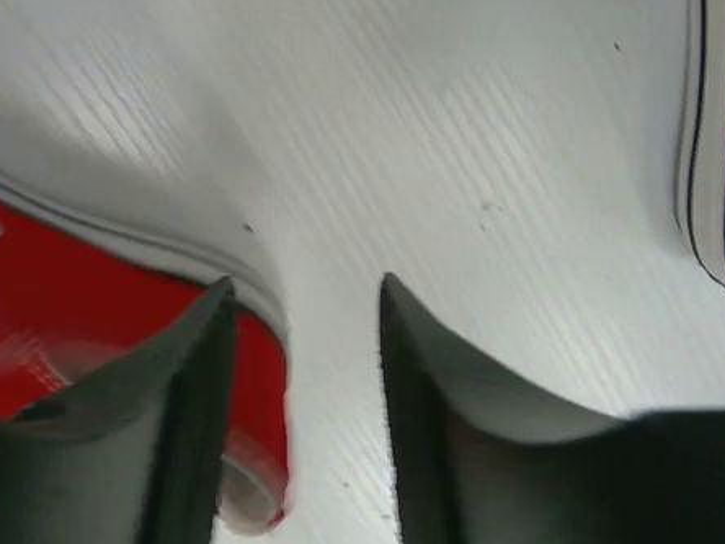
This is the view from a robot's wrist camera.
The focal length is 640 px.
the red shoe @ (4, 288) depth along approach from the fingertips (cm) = 2.3
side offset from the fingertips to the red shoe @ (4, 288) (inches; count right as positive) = -3.6
